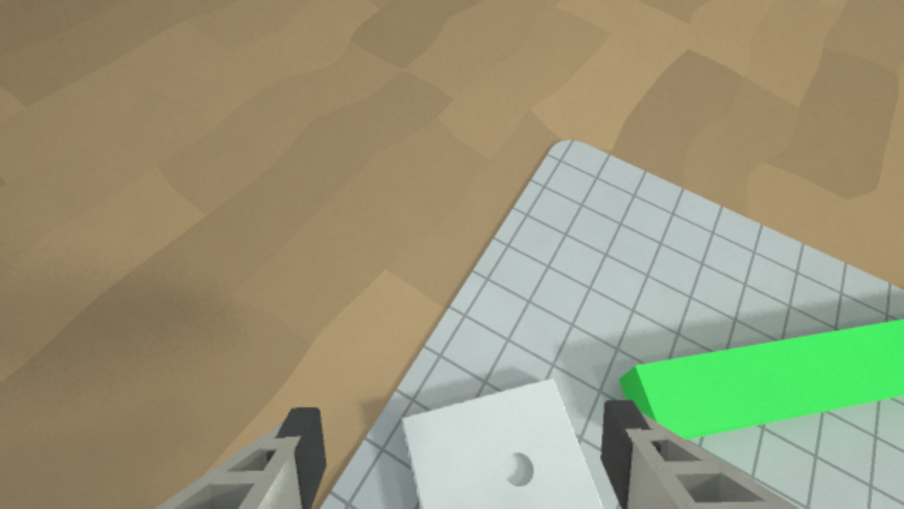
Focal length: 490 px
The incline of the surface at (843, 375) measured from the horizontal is 0°.
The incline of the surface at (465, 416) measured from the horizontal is 0°.
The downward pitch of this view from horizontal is 59°.
